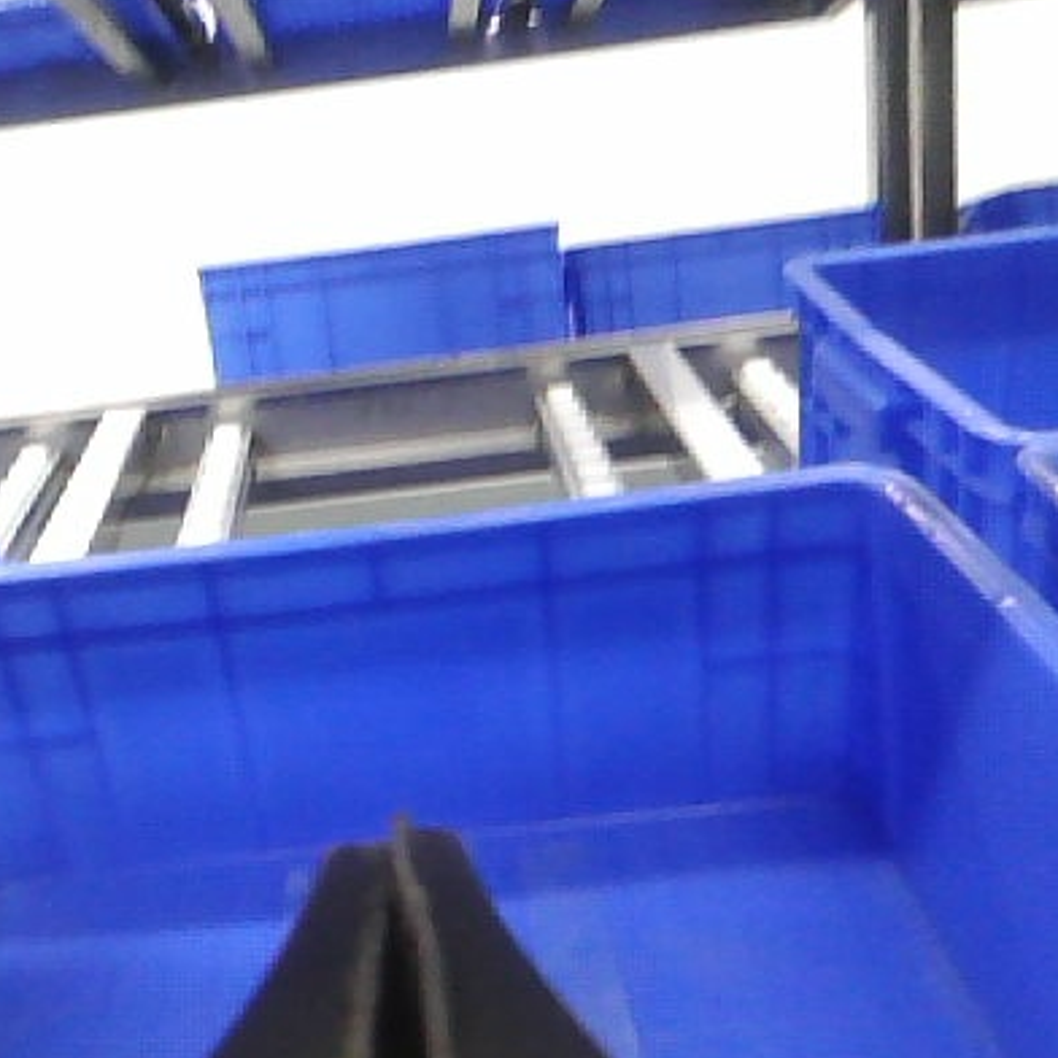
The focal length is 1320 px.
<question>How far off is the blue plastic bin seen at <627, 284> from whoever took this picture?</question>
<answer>About 172.8 cm.</answer>
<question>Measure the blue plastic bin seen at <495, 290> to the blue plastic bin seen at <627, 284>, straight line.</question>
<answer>About 33.3 cm.</answer>
